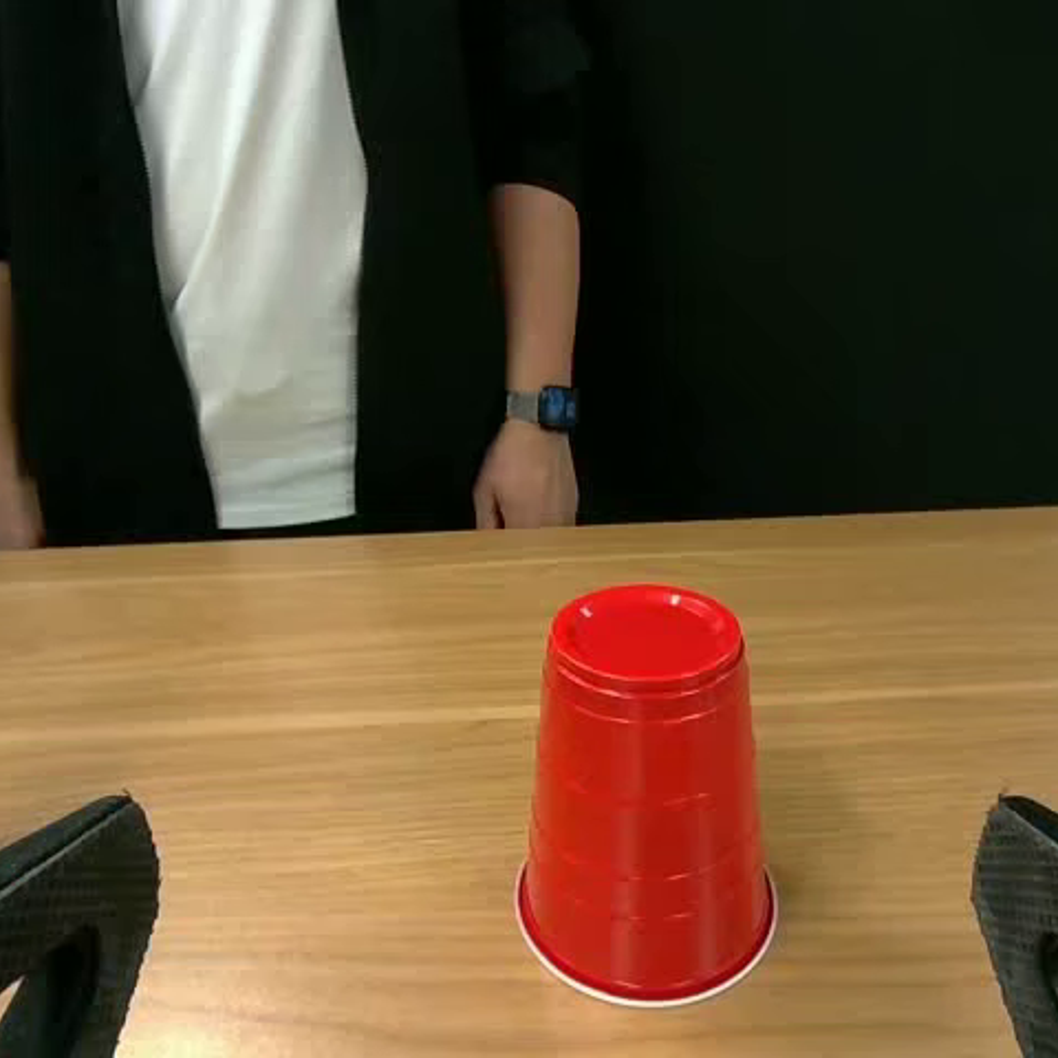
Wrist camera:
In real life, the cup at x=646, y=898 is about 0.139 metres long.
The real-world width of the cup at x=646, y=898 is close to 0.075 metres.
Relative to the camera, the cup at x=646, y=898 sits at a depth of 0.270 metres.
